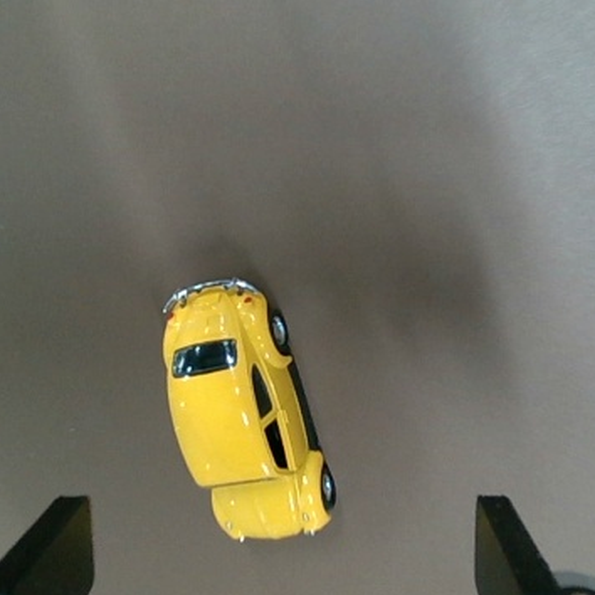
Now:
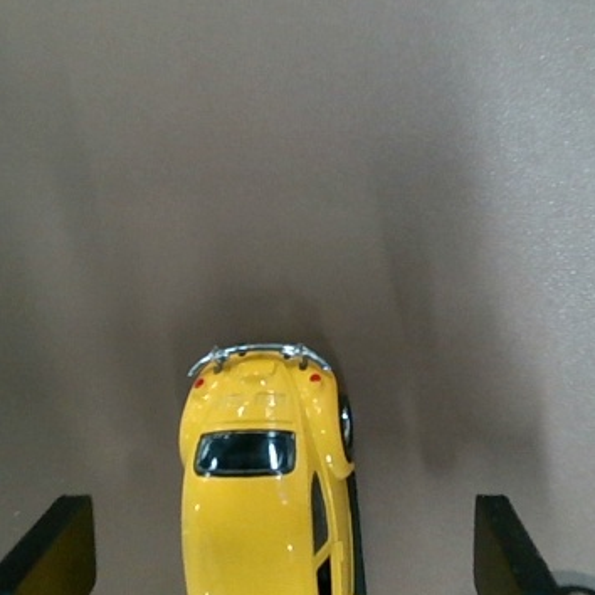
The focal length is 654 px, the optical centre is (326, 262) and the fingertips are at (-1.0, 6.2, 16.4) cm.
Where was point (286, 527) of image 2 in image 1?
[238, 404]
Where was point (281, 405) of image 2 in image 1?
[226, 322]
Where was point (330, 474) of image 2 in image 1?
[268, 365]
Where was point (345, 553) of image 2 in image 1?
[290, 416]
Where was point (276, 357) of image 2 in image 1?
[220, 289]
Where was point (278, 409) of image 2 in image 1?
[225, 325]
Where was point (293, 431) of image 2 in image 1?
[234, 339]
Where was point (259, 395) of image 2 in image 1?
[211, 318]
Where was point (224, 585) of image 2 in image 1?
[204, 448]
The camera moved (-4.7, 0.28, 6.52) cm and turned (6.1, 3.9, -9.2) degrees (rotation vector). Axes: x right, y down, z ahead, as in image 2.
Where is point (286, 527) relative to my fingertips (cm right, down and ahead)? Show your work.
Same point in image 1: (238, 404)
Lens distortion: small
Without the rotation = (238, 404) rotated by (-6.1, -3.9, 9.2) degrees = (161, 461)
Shift in x = 161 - 286 = -125 px
Pixels from centre = 161 - 326 = -165 px
Depth = (focal length × move right - pixels from centre × move ahead) / shift = (654 × (-4.7) - (-165) × 6.52) / (-125) = (-3073.8 - (-1075.8)) / (-125) = -1998 / (-125) = 16.0 cm
Right of the camera = (x - centre x) × depth / focal length = (286 - 326) × 16.0 / 654 = -1.0 cm
Down from the camera = (y - centre y) × depth / focal length = (527 - 262) × 16.0 / 654 = 6.5 cm
From the fingertips = (right, down, depth) - fingertips = (-1.0, 6.5, 16.0) - (-1.0, 6.2, 16.4) = (0.0, 0.3, -0.4) cm
Between the fingers? yes
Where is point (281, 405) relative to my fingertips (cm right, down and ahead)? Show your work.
Same point in image 1: (226, 322)
Lens distortion: small
Without the rotation = (226, 322) rotated by (-6.1, -3.9, 9.2) degrees = (164, 373)
Shift in x = 164 - 281 = -117 px
Pixels from centre = 164 - 326 = -162 px
Depth = (focal length × move right - pixels from centre × move ahead) / shift = (654 × (-4.7) - (-162) × 6.52) / (-117) = (-3073.8 - (-1056.24)) / (-117) = -2017.56 / (-117) = 17.2 cm
Right of the camera = (x - centre x) × depth / focal length = (281 - 326) × 17.2 / 654 = -1.2 cm
Down from the camera = (y - centre y) × depth / focal length = (405 - 262) × 17.2 / 654 = 3.8 cm
From the fingertips = (right, down, depth) - fingertips = (-1.2, 3.8, 17.2) - (-1.0, 6.2, 16.4) = (-0.2, -2.4, 0.8) cm
Between the fingers? no
